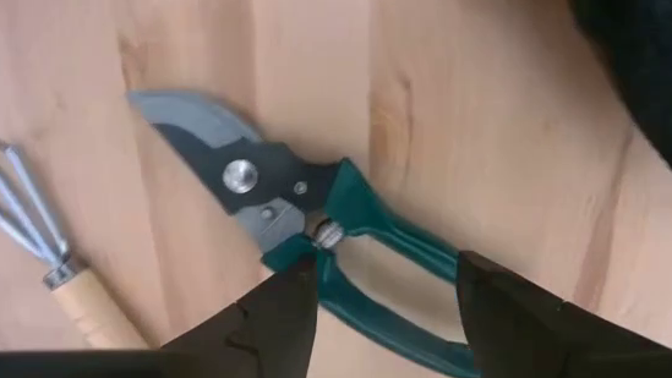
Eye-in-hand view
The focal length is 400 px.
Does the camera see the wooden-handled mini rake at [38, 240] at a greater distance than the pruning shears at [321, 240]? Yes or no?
Yes.
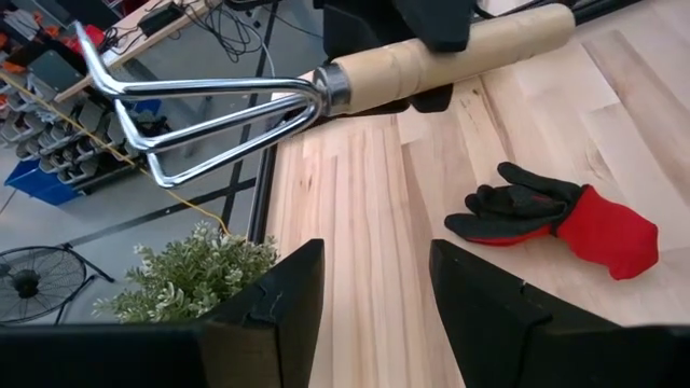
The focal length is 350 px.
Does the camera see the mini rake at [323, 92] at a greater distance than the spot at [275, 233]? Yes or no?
No.
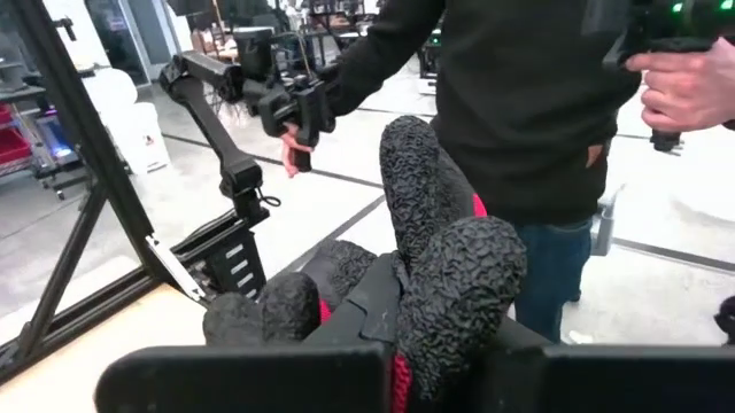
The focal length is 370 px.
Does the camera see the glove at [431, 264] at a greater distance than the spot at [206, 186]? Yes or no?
No.
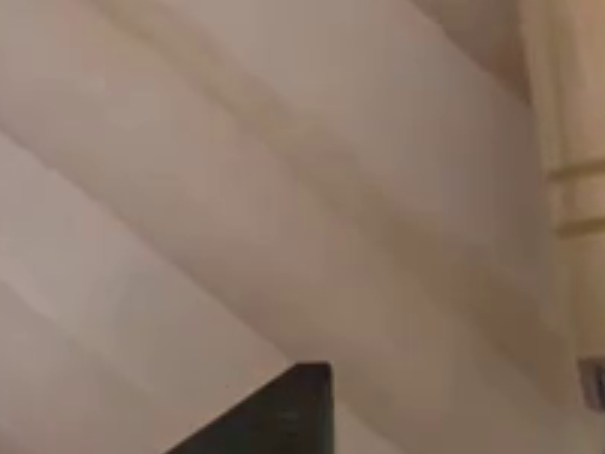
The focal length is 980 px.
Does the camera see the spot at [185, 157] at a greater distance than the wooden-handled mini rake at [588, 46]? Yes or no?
Yes.
